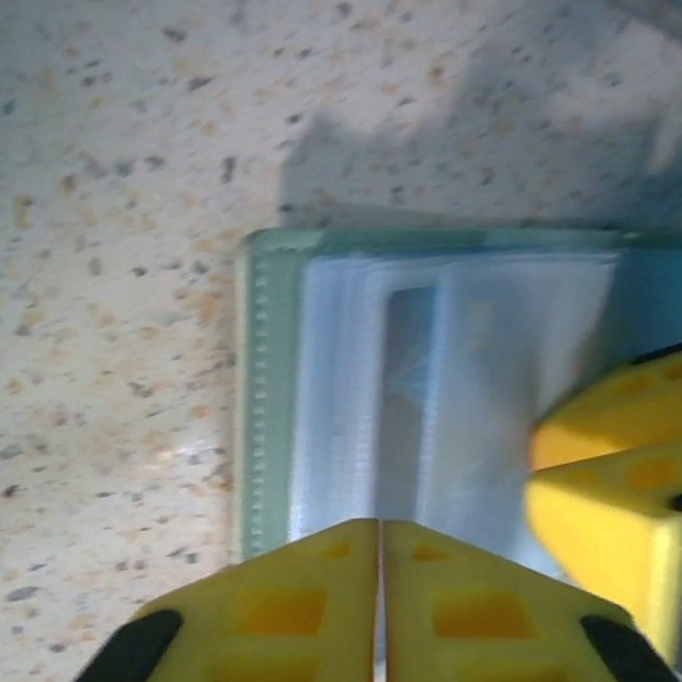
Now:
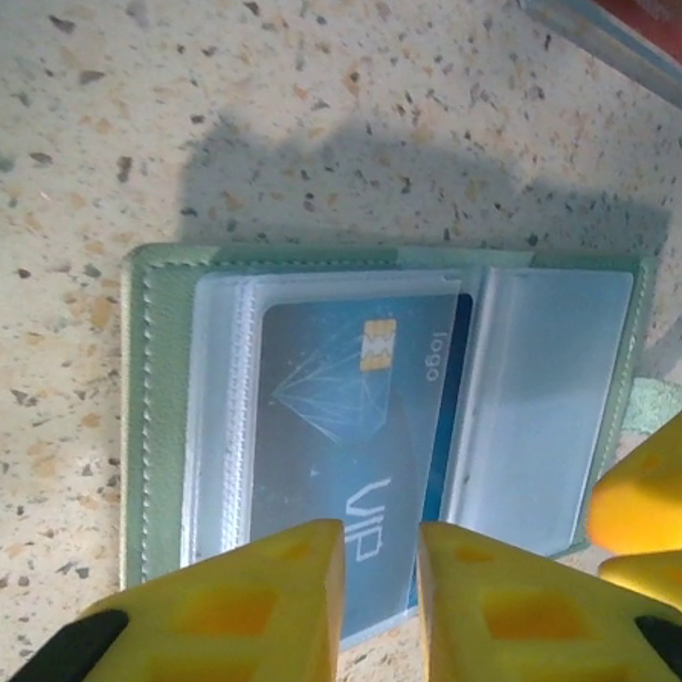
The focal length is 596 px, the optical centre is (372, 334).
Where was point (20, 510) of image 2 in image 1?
[136, 497]
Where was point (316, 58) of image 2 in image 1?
[401, 55]
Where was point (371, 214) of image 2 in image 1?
[454, 205]
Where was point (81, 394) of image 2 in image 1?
[190, 385]
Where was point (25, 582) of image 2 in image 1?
[141, 565]
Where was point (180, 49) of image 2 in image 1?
[278, 53]
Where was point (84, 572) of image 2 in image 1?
[192, 558]
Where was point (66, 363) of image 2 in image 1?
[176, 356]
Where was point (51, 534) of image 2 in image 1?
[163, 520]
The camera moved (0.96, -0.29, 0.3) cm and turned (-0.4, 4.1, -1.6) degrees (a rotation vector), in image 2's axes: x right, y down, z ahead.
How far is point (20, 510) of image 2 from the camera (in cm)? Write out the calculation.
Same point in image 1: (136, 497)
Lens distortion: small
Corrected for the turn = (136, 497) rotated by (0.4, -4.1, 1.6) degrees = (81, 490)
Disparity in x = 81 - 20 = 61 px
Pixels from centre = 81 - 372 = -291 px
Depth = (focal length · move right - pixels from centre · move ahead) / disparity = (596 · 0.96 - (-291) · 0.3) / 61 = (572.16 - (-87.3)) / 61 = 659.46 / 61 = 10.8 cm
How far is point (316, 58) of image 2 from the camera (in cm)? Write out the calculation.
Same point in image 1: (401, 55)
Lens distortion: small
Corrected for the turn = (401, 55) rotated by (0.4, -4.1, 1.6) degrees = (366, 51)
Disparity in x = 366 - 316 = 50 px
Pixels from centre = 366 - 372 = -6 px
Depth = (focal length · move right - pixels from centre · move ahead) / disparity = (596 · 0.96 - (-6) · 0.3) / 50 = (572.16 - (-1.8)) / 50 = 573.96 / 50 = 11.5 cm
